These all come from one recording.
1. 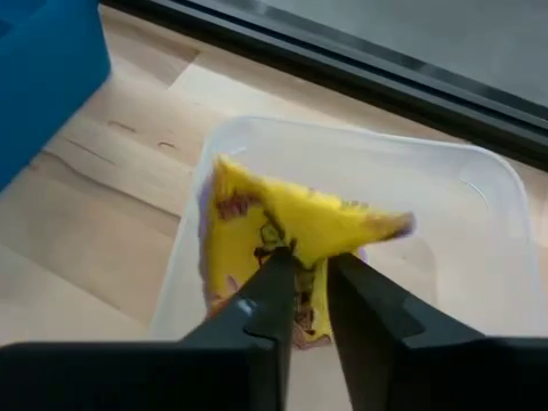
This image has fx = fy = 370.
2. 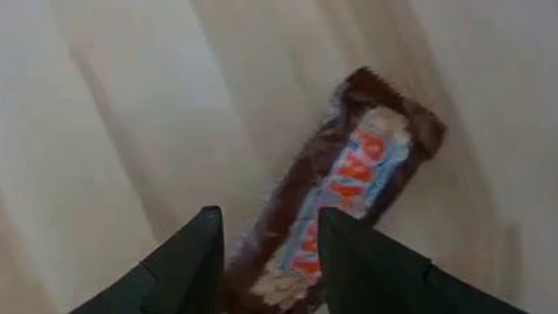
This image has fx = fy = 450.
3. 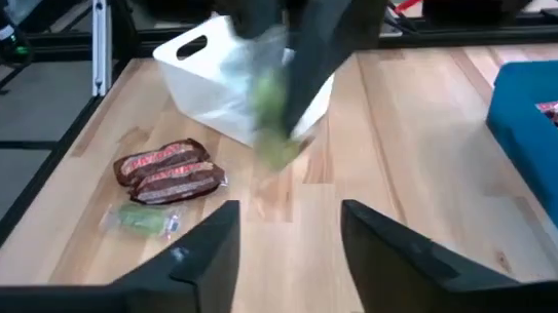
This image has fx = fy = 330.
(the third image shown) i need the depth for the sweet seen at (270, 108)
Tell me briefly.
About 118 mm.
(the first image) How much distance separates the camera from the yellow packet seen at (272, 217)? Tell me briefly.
I'd say 102 mm.
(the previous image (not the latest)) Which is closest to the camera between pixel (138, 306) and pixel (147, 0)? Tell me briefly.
Going with pixel (138, 306).
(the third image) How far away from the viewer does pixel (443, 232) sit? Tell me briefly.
The depth is 298 mm.
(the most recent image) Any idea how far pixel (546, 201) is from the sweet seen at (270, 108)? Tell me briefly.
Around 312 mm, point to point.
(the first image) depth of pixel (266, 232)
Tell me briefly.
Roughly 106 mm from the viewpoint.
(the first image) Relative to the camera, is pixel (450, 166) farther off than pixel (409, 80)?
no
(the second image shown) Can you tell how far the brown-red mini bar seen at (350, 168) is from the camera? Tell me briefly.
151 mm.
